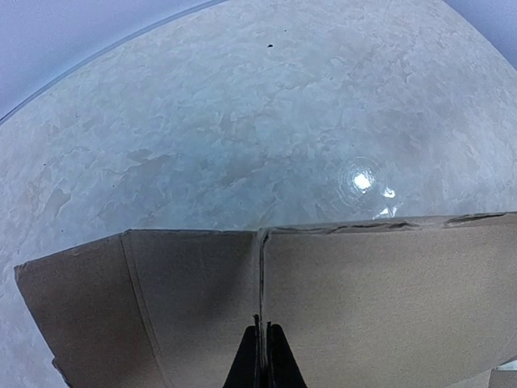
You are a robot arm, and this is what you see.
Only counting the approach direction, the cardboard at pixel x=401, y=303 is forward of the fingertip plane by 9.7 cm.
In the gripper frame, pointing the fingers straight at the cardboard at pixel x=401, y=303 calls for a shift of 12.9 cm right and 10.3 cm down.
